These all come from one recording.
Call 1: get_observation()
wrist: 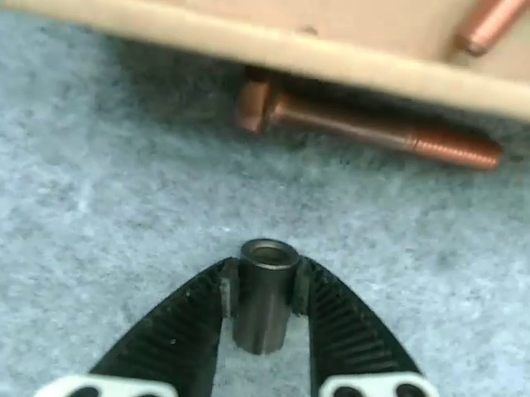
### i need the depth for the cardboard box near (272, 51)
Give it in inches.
The camera is 2.0 in from the cardboard box near (272, 51).

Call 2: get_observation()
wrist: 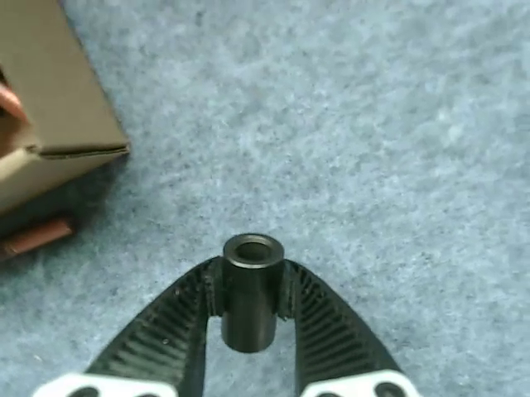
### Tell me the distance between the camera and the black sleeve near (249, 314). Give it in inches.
I'd say 4.5 in.

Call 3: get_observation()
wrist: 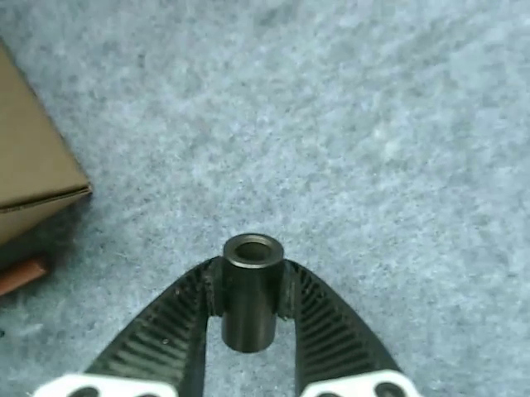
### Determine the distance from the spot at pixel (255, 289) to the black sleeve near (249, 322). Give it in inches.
approx 0.5 in

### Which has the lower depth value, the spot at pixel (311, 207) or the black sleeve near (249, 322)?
The closer one is the black sleeve near (249, 322).

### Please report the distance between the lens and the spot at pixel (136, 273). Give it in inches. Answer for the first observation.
4.9 in from the camera.

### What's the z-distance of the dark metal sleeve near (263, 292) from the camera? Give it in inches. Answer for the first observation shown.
It's roughly 4.3 in from the lens.

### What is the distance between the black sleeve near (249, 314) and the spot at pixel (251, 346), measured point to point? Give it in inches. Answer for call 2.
The distance is about 0.5 in.

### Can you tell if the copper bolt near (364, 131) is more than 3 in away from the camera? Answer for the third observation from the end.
yep

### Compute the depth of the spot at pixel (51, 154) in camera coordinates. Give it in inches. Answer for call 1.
I'd estimate 4.3 in.

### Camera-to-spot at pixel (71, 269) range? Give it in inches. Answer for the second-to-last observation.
I'd say 6.4 in.

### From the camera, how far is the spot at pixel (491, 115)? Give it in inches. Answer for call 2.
Roughly 5.0 in.

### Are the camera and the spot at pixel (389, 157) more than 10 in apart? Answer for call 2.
nope

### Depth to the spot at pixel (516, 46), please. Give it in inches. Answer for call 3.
That's 4.8 in.

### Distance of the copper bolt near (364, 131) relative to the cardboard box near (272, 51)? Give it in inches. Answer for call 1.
~2.1 in

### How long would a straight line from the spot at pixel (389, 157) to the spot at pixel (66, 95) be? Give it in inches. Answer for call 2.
~4.4 in

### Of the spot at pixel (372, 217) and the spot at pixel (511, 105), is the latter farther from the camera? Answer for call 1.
nope

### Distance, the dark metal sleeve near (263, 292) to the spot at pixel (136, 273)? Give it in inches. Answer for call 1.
Roughly 1.8 in in a straight line.

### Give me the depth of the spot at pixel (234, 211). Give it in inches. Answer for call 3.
Roughly 5.8 in from the viewpoint.

